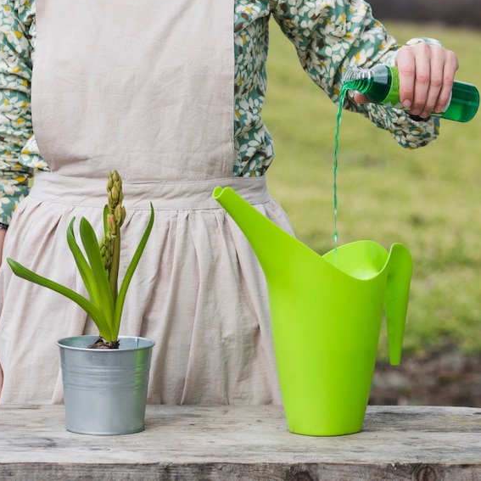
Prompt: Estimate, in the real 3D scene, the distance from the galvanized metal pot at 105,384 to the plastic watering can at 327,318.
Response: 0.28 m.

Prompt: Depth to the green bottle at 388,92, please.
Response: 1.84 m.

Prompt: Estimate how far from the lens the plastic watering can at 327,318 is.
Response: 1.72 m.

